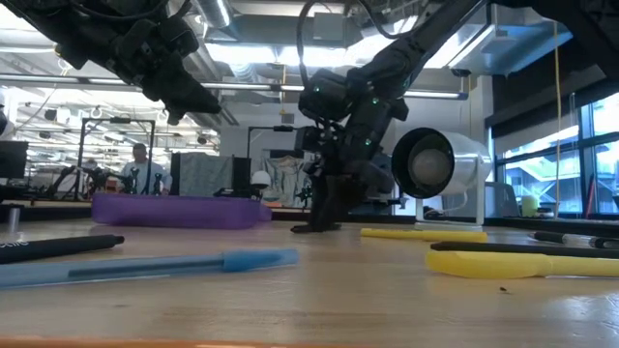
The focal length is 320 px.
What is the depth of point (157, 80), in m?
0.39
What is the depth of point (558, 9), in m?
0.42
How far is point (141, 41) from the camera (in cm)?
34.3
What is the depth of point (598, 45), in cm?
40.3
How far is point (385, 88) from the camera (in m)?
0.44
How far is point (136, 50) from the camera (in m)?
0.34
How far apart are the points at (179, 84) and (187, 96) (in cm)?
1.9
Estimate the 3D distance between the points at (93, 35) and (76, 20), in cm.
4.7
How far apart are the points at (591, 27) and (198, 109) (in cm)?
52.1
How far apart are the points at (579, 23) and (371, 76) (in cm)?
27.5
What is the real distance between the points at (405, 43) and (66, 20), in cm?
45.1
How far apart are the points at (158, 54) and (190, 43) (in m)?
0.07
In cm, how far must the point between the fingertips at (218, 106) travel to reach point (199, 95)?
2.9
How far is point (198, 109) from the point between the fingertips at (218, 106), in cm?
3.1
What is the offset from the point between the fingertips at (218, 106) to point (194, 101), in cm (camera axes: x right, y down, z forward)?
-2.4, -0.3, -2.1
